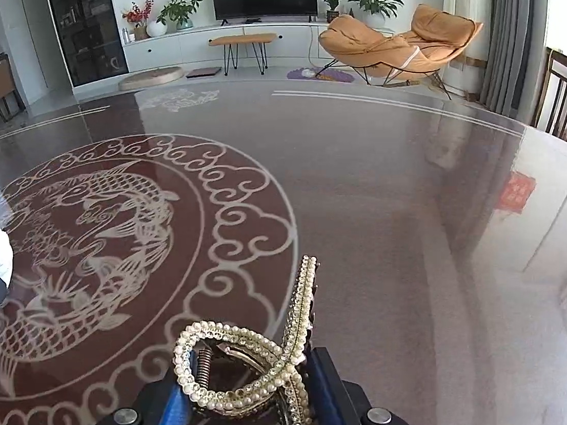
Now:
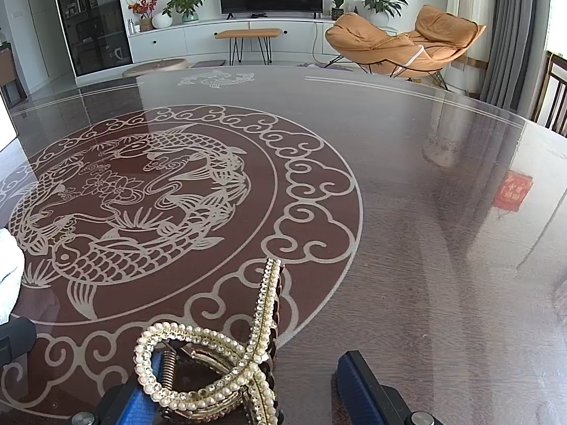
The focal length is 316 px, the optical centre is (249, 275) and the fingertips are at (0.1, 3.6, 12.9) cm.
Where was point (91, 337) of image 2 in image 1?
[10, 415]
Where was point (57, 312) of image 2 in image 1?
out of view
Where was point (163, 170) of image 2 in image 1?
[93, 223]
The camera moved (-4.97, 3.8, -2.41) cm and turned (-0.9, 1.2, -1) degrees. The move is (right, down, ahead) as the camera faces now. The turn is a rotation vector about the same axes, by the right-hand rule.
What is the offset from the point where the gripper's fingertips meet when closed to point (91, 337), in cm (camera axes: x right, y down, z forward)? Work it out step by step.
In image 1: (10, 415)
Lens distortion: too large to triangulate
Depth ≈ 13.9 cm
Right of the camera ≈ -7.7 cm
Down from the camera ≈ 3.0 cm
Offset = (right, down, depth) − fingertips = (-7.7, 3.0, 13.9) − (0.1, 3.6, 12.9) = (-7.8, -0.6, 1.0) cm
Between the fingers? no
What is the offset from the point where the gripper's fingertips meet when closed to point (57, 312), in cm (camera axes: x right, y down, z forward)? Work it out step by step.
In image 1: out of view, so can't triangulate
Depth ≈ 14.9 cm
Right of the camera ≈ -10.5 cm
Down from the camera ≈ 2.1 cm
Offset = (right, down, depth) − fingertips = (-10.5, 2.1, 14.9) − (0.1, 3.6, 12.9) = (-10.6, -1.5, 2.0) cm
Between the fingers? no
